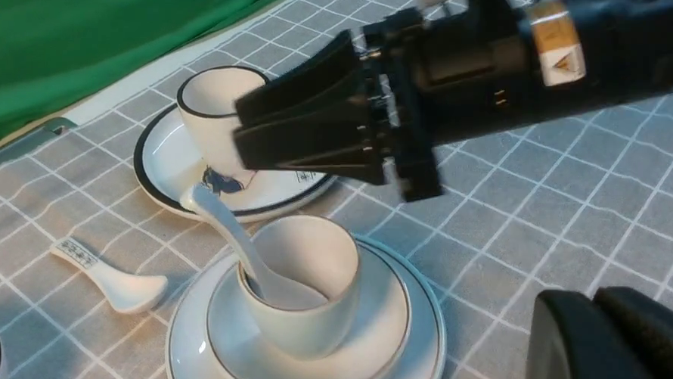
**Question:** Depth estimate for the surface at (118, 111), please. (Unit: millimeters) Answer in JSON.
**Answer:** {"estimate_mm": 684}

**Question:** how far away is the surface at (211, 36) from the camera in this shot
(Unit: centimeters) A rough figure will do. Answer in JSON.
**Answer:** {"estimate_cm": 79}

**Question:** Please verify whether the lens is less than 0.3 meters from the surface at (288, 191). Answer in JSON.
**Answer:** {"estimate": false}

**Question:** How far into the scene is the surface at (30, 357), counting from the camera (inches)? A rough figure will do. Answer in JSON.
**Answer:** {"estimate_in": 18}

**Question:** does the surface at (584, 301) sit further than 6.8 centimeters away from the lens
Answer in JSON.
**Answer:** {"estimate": true}

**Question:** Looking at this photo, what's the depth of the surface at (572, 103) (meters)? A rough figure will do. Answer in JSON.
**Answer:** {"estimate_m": 0.32}

